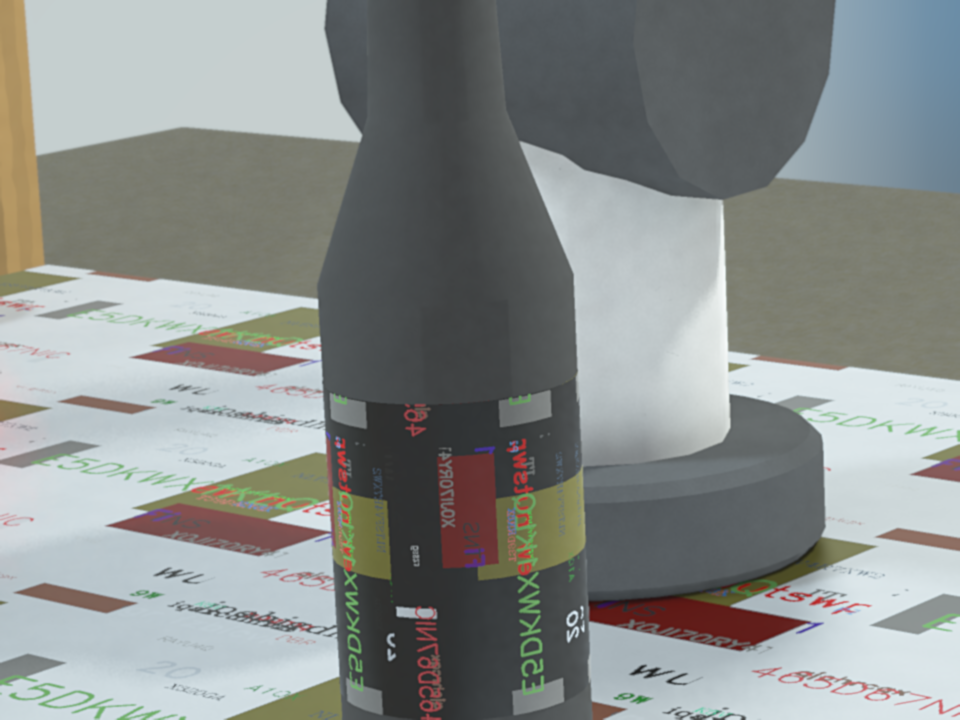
camera to the surface at (601, 508) distance pls
Give it in centimetres. Round it.
Answer:
102 cm
How distant is the surface at (756, 389) from the surface at (65, 263)? Give it in centimetres. Round it.
Answer:
485 cm
Which one is more in the foreground, the surface at (11, 446) or the surface at (469, 302)?
Answer:
The surface at (469, 302)
Where along the depth axis is the surface at (480, 37), counting from the camera? Give it in centimetres. Round it.
Answer:
78 cm
How much is the distance from the surface at (11, 446) to the surface at (469, 302)? Give it in centimetres. Round it.
Answer:
52 cm
